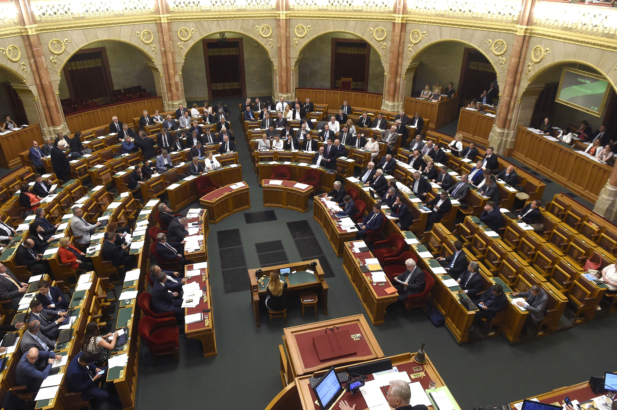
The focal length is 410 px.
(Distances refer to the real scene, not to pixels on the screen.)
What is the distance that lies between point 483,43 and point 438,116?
3560 mm

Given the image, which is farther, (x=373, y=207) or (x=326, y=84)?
(x=326, y=84)

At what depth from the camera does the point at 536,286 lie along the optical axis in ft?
25.1

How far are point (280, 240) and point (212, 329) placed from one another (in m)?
4.15

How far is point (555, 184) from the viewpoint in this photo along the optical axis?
1359 centimetres

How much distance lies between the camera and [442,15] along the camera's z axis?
16094 millimetres

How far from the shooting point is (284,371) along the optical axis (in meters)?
7.16

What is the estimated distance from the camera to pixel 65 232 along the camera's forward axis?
9898mm

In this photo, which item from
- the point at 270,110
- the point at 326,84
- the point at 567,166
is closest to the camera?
the point at 567,166

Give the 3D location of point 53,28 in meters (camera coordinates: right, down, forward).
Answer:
(-9.33, -6.47, 15.03)

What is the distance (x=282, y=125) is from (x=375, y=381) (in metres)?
12.5

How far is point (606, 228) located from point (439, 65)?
1277cm

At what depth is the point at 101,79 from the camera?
65.3ft

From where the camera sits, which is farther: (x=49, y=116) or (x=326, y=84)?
(x=326, y=84)

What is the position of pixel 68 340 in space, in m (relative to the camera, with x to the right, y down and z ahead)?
(-4.06, 2.29, 6.93)

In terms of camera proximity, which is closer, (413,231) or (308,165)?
(413,231)

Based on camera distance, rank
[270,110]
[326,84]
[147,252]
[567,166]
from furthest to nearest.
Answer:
[326,84]
[270,110]
[567,166]
[147,252]

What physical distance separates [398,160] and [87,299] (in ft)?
35.1

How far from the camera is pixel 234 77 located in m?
22.6

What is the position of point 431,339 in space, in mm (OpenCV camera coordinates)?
(2454, 2684, 8195)

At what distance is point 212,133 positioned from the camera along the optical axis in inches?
623

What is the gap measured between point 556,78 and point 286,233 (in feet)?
38.7

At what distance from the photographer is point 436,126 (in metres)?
18.0
